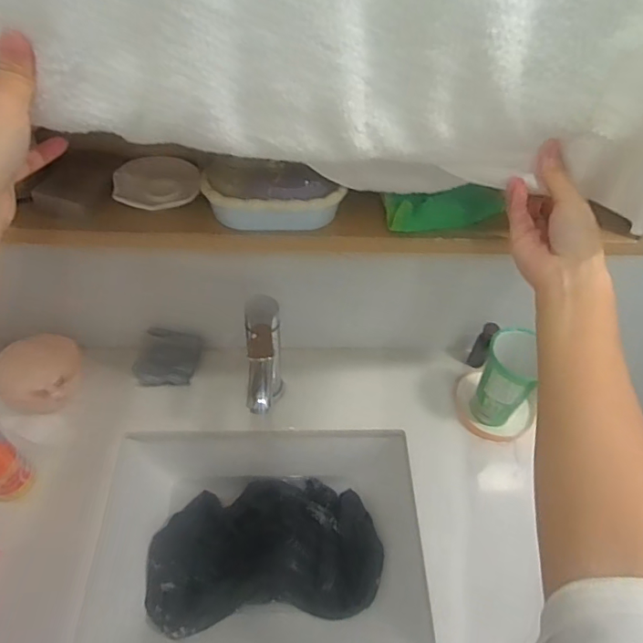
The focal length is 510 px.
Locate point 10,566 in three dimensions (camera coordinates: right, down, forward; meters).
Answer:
(-0.358, 0.283, 0.573)

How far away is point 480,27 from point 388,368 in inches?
20.86

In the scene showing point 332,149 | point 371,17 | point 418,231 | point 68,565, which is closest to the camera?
point 371,17

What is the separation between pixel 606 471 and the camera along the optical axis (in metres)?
0.313

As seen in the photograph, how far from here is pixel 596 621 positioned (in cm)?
26.7

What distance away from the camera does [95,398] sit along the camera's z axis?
702 mm

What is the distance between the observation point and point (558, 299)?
1.242 feet

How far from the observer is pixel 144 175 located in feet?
1.693

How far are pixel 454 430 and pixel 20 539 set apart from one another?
574 millimetres

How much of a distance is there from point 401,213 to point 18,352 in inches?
21.79

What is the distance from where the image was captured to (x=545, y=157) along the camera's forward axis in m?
0.405

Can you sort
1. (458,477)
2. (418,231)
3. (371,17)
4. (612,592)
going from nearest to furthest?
(612,592) → (371,17) → (418,231) → (458,477)

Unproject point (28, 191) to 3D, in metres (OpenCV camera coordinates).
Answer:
(-0.282, -0.124, 0.498)

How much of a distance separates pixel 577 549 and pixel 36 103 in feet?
1.434

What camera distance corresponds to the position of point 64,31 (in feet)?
0.992

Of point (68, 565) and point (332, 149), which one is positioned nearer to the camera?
point (332, 149)

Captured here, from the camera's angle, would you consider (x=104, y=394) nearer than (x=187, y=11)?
No

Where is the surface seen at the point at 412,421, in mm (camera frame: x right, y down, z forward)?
(131, 144, 724)

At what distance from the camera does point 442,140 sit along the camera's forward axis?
37.6 cm

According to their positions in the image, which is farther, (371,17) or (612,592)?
(371,17)

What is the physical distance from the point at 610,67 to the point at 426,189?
6.96 inches

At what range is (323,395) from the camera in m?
0.751

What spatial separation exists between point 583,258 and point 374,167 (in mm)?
199
